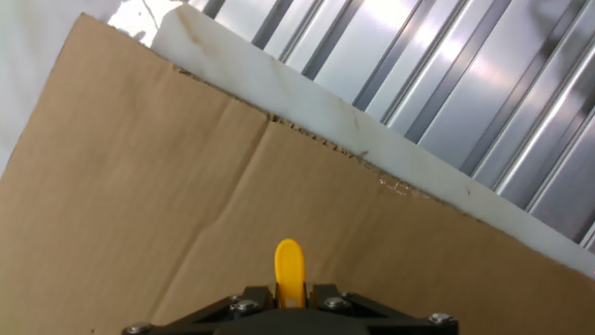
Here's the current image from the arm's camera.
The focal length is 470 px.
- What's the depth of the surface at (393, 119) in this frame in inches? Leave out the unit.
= 11.9
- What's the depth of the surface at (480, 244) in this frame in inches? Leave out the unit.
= 11.4
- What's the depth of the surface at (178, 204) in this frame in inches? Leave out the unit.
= 12.3
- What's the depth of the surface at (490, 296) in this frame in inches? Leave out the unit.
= 11.4
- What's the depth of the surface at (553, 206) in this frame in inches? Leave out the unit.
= 11.5
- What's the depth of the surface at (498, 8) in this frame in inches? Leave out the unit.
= 11.6
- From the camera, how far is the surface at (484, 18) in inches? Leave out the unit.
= 11.7
